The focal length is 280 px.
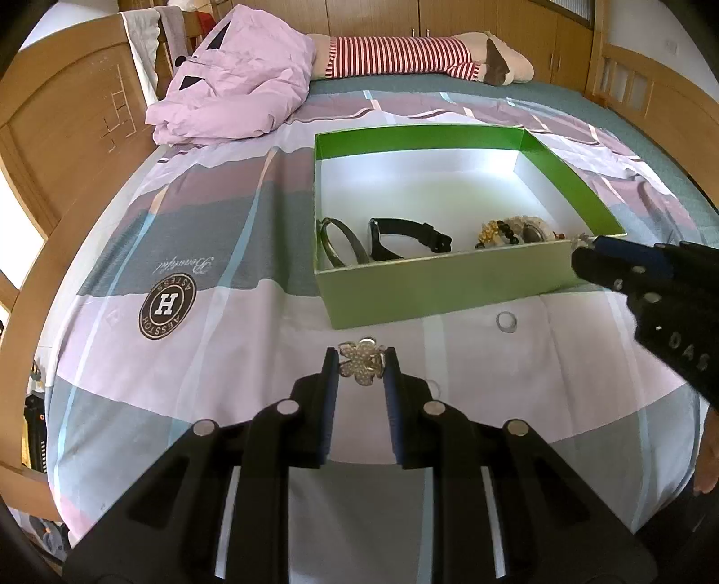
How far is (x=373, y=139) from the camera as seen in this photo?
0.28 metres

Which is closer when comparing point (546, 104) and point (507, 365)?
point (507, 365)

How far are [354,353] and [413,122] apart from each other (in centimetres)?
45.3

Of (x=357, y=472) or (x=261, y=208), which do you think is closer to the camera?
(x=357, y=472)

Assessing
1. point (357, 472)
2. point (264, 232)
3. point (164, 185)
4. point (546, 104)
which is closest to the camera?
point (357, 472)

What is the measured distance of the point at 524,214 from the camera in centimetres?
27.6

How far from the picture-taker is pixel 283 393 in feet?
0.60

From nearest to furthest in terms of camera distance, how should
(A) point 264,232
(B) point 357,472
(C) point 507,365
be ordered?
(B) point 357,472
(C) point 507,365
(A) point 264,232

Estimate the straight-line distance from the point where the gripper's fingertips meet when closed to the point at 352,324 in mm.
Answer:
78

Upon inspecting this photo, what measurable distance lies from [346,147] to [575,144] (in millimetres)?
533

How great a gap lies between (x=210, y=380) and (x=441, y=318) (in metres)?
0.19

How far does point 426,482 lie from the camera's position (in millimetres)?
141

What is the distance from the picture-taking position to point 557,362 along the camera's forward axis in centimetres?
17.6

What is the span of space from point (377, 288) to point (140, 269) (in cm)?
31.1

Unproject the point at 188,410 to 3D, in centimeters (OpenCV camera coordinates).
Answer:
(-13.7, 10.0, 17.4)

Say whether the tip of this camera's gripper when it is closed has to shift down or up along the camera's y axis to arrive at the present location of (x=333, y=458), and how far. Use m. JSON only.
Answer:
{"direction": "down", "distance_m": 0.079}

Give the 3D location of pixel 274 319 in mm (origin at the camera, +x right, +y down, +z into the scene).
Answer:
(-68, 27, 212)

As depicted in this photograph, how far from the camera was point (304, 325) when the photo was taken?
0.22 m

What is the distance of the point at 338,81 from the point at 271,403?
92.7 cm

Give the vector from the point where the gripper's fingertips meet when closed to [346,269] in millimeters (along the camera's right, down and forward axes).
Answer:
(-7, -44, 26)

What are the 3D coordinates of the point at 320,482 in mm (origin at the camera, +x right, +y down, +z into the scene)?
(-26, 128, 145)

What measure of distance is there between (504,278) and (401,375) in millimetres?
134

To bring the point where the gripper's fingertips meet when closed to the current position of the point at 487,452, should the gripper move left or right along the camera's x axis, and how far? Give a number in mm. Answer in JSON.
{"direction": "right", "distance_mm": 36}

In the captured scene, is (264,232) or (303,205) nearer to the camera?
(264,232)

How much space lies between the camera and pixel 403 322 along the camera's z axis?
21.2 centimetres

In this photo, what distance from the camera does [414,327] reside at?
0.685ft

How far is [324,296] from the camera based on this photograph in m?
0.17
